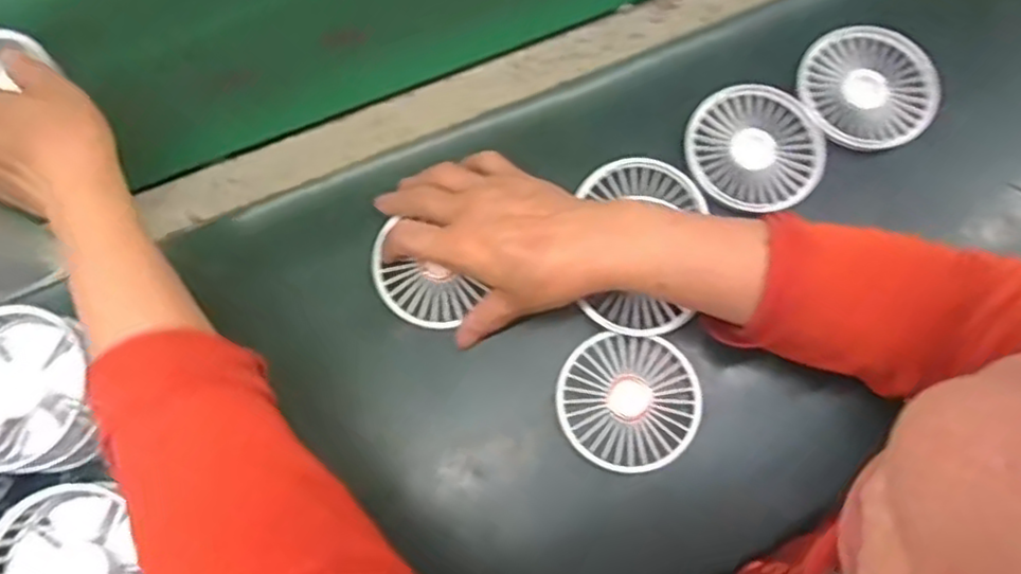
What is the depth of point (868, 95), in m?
0.501
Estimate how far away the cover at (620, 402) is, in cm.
46.0
